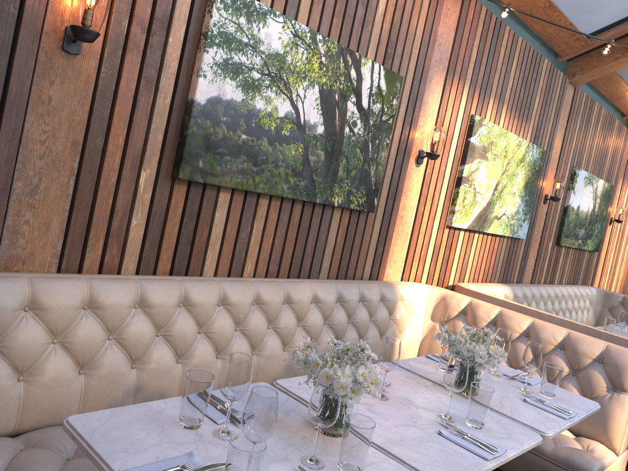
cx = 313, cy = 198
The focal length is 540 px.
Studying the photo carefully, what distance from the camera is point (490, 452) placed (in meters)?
1.89

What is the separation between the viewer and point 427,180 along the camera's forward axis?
4428 mm

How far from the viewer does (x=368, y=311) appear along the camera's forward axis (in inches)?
148

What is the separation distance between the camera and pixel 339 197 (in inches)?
141

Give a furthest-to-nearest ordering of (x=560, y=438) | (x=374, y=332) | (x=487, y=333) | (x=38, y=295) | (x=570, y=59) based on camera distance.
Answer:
(x=570, y=59) → (x=374, y=332) → (x=560, y=438) → (x=487, y=333) → (x=38, y=295)

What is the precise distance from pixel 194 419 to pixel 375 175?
248 cm

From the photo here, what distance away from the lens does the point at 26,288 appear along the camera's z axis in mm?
2162

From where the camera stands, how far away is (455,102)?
4529 millimetres

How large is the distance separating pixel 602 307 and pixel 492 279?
2916mm

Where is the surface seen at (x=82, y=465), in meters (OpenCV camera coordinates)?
(-0.82, 0.95, 1.93)

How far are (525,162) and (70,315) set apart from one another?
4681mm

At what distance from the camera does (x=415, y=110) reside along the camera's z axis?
13.6 ft

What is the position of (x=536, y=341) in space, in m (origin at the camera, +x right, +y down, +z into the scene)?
(1.51, 0.97, 3.69)

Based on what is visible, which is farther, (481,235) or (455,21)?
(481,235)

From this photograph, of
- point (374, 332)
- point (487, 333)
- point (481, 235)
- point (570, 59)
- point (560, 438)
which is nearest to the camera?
point (487, 333)

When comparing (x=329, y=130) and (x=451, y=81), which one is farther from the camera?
(x=451, y=81)

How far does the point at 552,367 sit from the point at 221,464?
6.15ft

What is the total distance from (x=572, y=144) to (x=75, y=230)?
19.6 feet

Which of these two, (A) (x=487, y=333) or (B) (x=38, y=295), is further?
(A) (x=487, y=333)

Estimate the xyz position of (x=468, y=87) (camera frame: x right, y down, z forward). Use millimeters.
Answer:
(1315, -951, 4626)

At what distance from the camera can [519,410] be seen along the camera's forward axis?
2414 millimetres

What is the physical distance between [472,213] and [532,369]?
241 cm

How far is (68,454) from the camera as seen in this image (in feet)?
6.67
